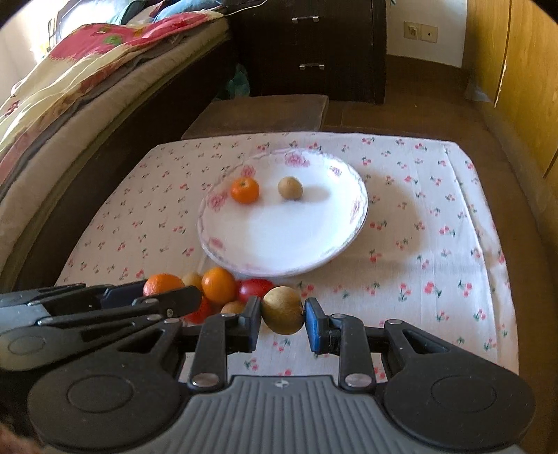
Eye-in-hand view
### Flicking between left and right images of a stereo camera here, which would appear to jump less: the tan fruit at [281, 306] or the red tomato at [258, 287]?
The red tomato

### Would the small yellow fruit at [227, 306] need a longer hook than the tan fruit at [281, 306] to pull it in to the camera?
Yes

